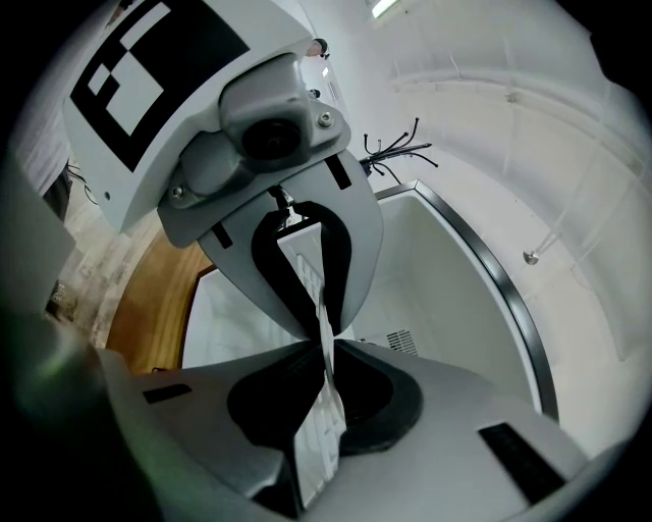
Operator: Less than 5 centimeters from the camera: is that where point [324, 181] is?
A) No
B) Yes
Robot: A
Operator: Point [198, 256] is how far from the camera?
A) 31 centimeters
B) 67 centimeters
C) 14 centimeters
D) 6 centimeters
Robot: A
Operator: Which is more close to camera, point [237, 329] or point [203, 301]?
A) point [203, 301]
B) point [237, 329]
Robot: A
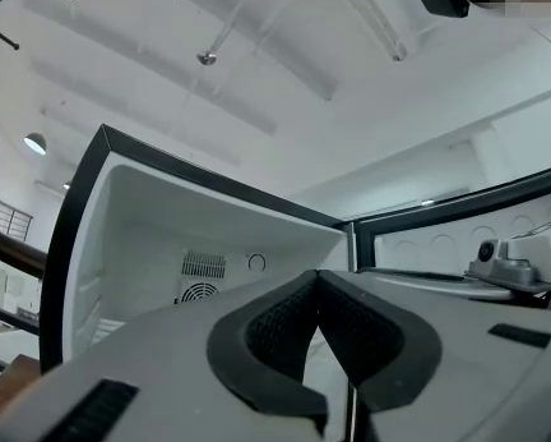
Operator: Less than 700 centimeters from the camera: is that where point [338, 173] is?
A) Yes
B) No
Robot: A
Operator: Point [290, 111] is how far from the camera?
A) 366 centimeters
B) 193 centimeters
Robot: A
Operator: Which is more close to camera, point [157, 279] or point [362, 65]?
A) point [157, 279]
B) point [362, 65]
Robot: A
